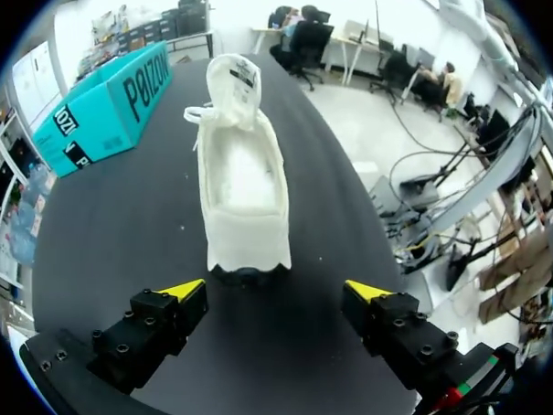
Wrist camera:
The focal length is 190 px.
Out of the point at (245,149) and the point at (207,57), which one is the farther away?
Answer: The point at (207,57).
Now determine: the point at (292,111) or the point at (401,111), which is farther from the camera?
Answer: The point at (401,111).
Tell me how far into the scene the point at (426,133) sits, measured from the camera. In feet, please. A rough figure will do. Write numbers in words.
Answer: Seven feet.
